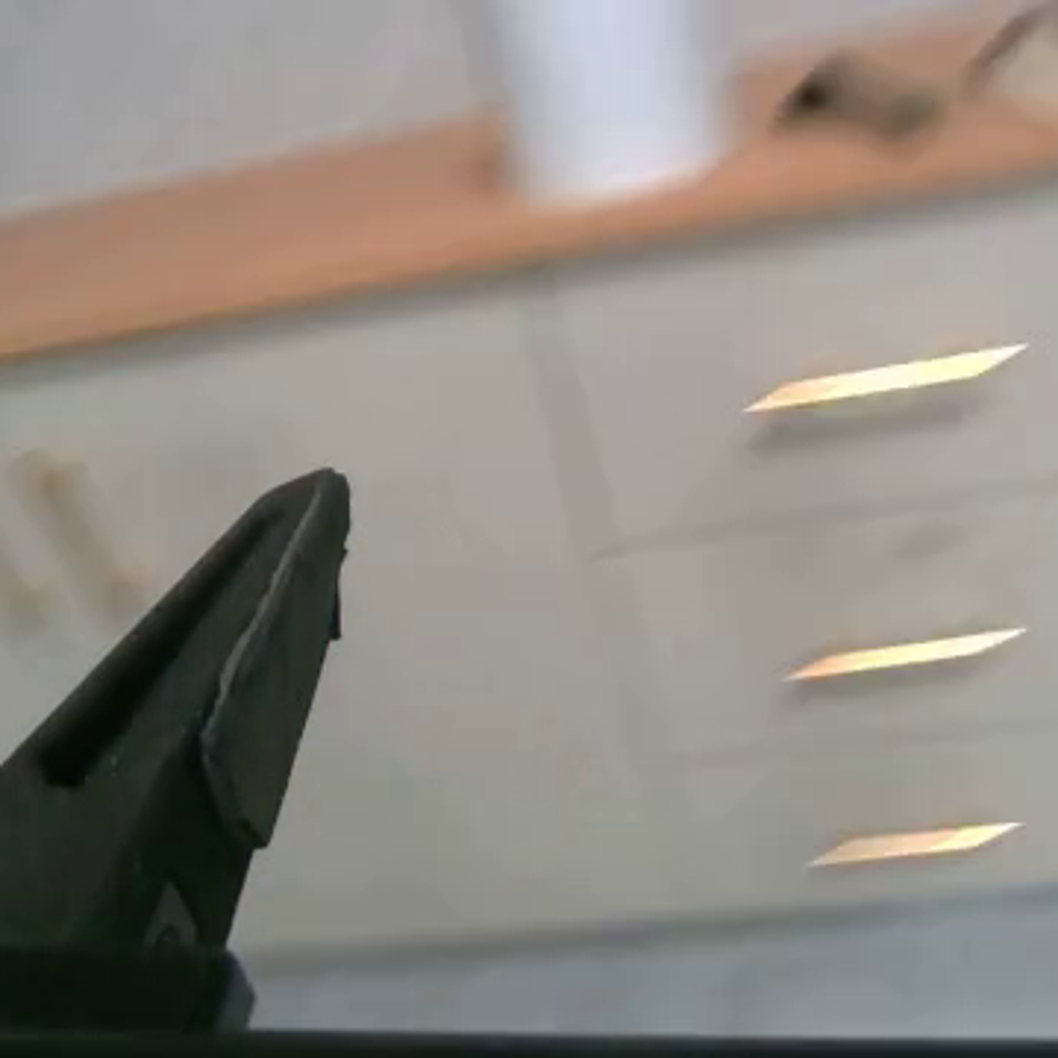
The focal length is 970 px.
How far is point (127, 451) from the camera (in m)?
0.67
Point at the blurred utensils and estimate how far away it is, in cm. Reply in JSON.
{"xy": [877, 101], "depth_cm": 66.7}
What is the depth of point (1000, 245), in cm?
60.5
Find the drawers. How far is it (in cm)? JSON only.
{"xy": [889, 383], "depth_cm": 63.8}
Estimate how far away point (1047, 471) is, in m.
0.70
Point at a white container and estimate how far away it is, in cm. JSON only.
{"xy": [589, 86], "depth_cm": 55.8}
